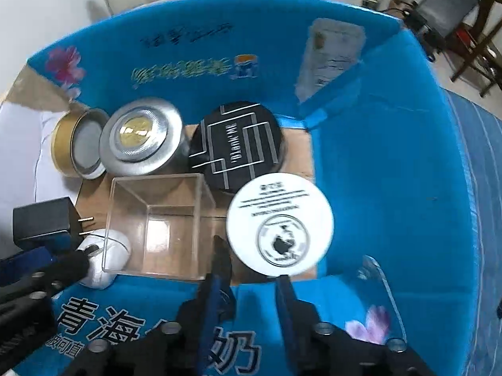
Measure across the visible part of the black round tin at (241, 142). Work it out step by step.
Physical size ~ 7.5 cm
Opposite edges: (189, 169), (278, 123)
Apparent size = sqrt((278 - 189)**2 + (169 - 123)**2) = 100 px
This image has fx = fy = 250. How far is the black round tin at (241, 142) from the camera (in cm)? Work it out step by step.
Depth = focal length * physical size / apparent size = 250 * 7.5 / 100 = 18.8 cm
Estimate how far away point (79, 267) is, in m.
0.12
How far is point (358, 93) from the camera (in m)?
0.15
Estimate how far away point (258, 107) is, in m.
0.17
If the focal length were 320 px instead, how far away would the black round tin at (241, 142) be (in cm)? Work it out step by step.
Depth = focal length * physical size / apparent size = 320 * 7.5 / 100 = 24.0 cm
